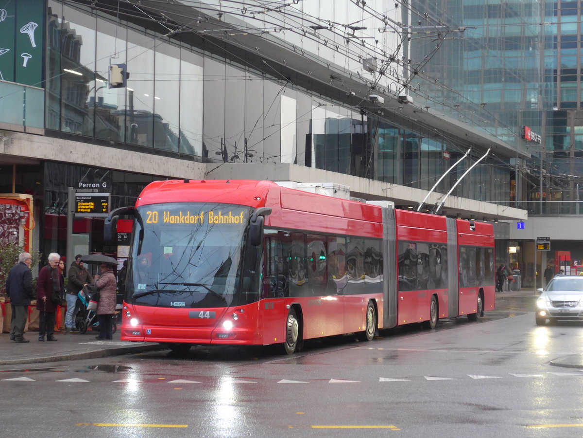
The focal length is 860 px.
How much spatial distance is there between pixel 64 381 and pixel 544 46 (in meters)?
68.6

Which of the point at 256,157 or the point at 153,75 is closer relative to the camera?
the point at 153,75

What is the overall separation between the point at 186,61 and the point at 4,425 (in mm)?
21089

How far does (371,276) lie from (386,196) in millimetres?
22000

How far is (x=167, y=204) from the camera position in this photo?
14875mm

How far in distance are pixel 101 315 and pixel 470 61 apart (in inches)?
1863

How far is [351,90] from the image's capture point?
38719mm

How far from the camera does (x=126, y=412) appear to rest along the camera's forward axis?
8867 millimetres

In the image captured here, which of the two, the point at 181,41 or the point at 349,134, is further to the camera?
the point at 349,134

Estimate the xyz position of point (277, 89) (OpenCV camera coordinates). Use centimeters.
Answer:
(-55, -491, 3294)

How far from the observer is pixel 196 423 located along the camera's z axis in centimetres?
829

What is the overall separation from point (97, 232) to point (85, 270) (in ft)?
17.9

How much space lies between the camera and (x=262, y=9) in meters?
27.9

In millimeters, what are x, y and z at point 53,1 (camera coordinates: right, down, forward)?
(-6171, -5642, 22438)

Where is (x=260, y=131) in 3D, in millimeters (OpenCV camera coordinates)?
(-1133, -3222, 31766)

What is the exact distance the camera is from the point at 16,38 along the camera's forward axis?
874 inches

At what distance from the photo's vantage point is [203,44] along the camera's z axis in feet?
94.3

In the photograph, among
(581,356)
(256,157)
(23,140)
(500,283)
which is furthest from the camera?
(500,283)

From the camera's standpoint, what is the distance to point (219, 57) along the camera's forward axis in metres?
29.5

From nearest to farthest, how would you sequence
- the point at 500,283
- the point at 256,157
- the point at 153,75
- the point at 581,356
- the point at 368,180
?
1. the point at 581,356
2. the point at 153,75
3. the point at 256,157
4. the point at 368,180
5. the point at 500,283

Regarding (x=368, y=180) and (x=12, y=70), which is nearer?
(x=12, y=70)

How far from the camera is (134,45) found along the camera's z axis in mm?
25484

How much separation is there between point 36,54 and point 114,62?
281 cm
